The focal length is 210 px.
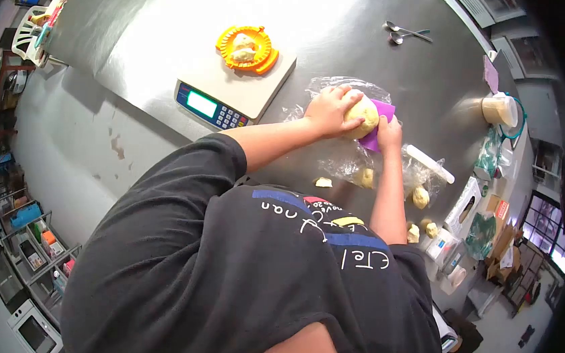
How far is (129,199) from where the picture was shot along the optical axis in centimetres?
13.4

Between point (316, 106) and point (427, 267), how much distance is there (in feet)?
2.760

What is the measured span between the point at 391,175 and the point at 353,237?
0.707ft

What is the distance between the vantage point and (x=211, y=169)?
9.61 inches

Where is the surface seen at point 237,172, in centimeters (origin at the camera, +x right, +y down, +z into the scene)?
(-6.5, -0.5, 29.4)

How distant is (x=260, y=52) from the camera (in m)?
0.359

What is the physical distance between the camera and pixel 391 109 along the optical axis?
0.406 meters

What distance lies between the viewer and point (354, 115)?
1.312 feet

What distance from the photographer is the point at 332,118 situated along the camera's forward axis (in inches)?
15.10

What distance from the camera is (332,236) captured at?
8.94 inches

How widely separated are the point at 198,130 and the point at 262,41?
0.842 feet

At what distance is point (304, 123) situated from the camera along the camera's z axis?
382mm

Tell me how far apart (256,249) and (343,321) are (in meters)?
0.103

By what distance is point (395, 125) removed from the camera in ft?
1.301

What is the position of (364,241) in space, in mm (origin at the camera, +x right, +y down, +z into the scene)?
(95, 72, 215)

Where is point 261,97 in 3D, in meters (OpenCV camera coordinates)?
(-0.039, -0.159, 0.392)
